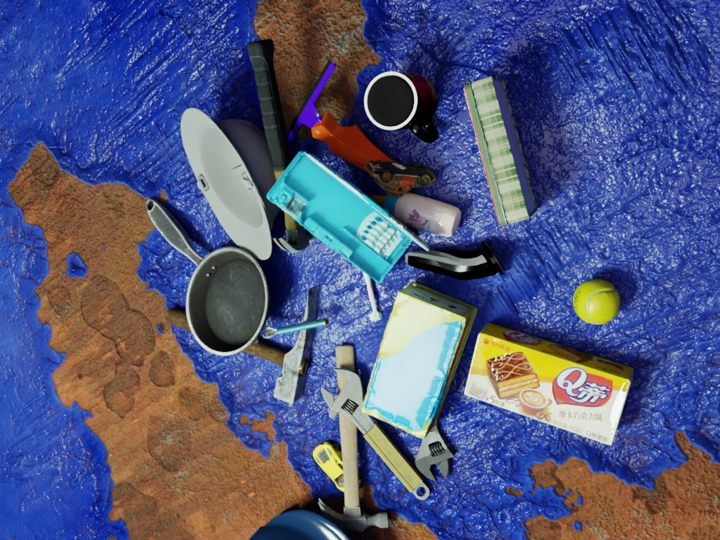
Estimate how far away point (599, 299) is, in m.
1.006
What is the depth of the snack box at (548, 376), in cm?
109.3
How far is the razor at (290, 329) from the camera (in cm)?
122.8
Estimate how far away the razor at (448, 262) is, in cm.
111.9
